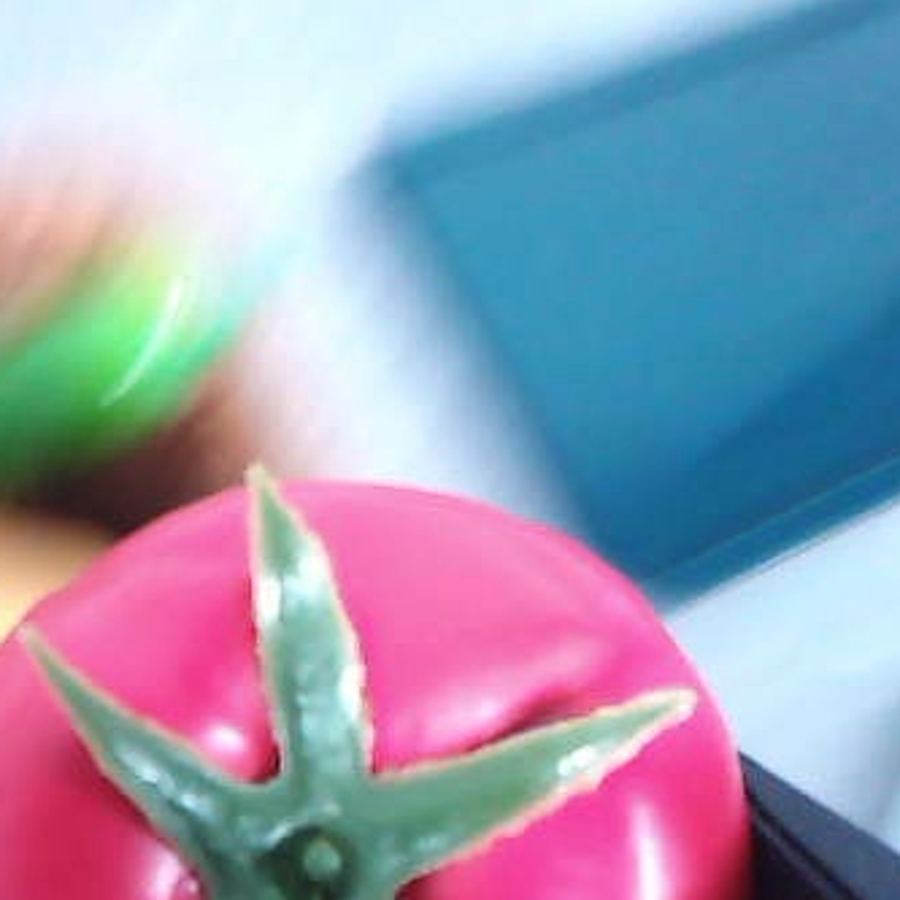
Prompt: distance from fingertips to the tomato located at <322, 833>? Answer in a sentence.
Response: Measured at the fingertips, my distance to the tomato located at <322, 833> is 0.026 m.

